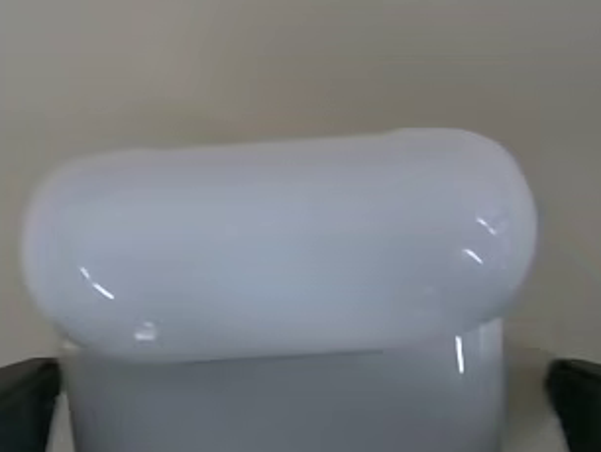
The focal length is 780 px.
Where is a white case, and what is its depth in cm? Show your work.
Location: (279, 356)
Edges: (64, 374), (502, 341)
Apparent size = √((502 − 64)² + (374 − 341)²) = 439 px
Real size ≈ 5.0 cm
Distance from the camera = focal length × real size ÷ apparent size = 780 × 5.0 ÷ 439 = 8.9 cm
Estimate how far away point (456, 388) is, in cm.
8.3
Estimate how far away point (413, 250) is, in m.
0.070
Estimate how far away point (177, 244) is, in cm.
7.1
